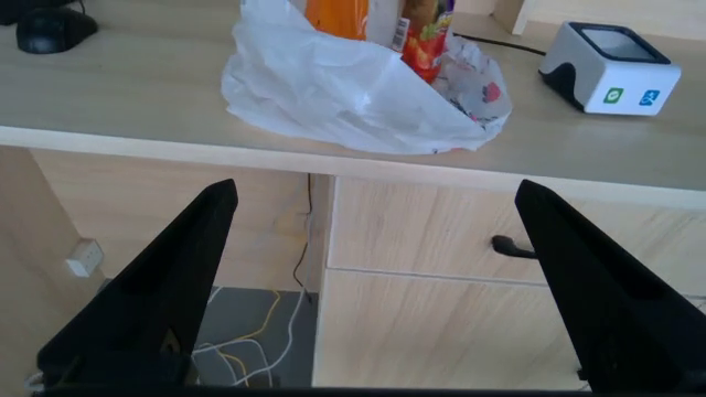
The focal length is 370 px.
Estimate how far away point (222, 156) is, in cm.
29.7
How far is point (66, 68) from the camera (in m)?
0.366
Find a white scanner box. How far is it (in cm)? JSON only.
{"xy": [606, 67], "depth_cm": 38.2}
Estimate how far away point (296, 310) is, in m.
1.170
